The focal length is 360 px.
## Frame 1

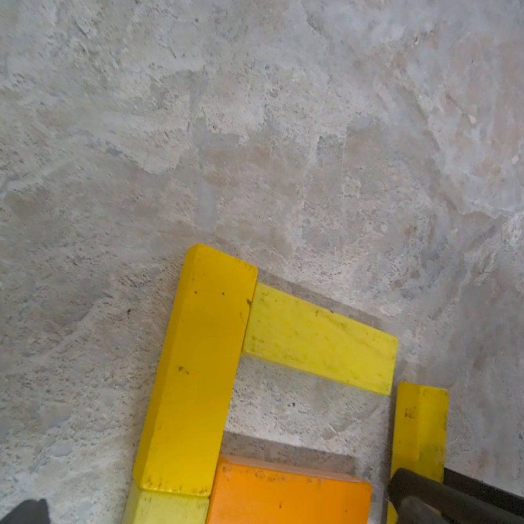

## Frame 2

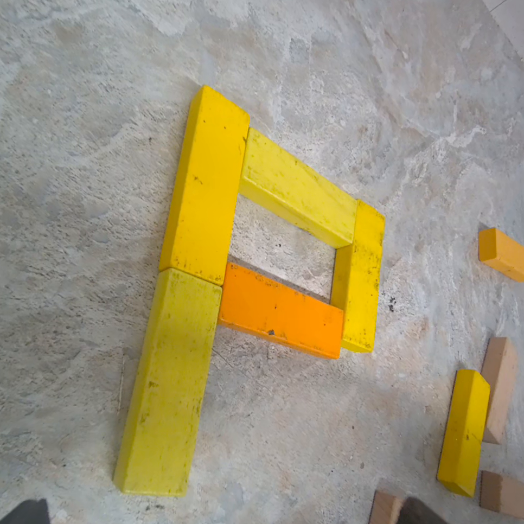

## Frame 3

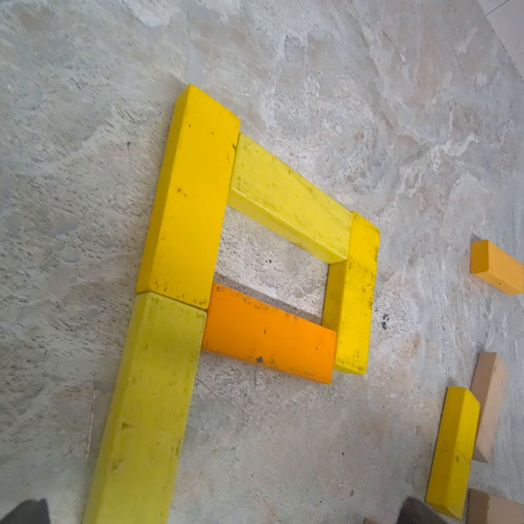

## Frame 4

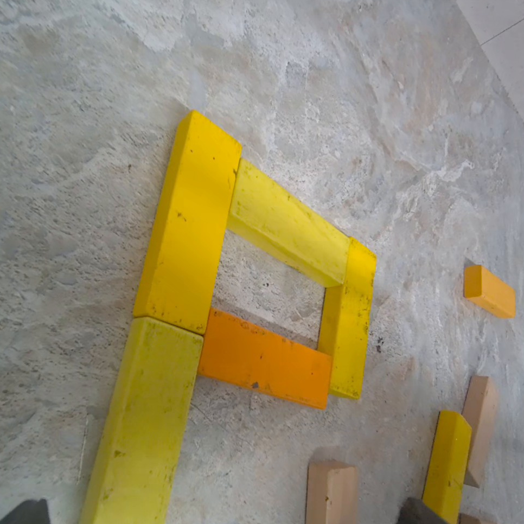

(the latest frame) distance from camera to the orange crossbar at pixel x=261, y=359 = 17.0 cm
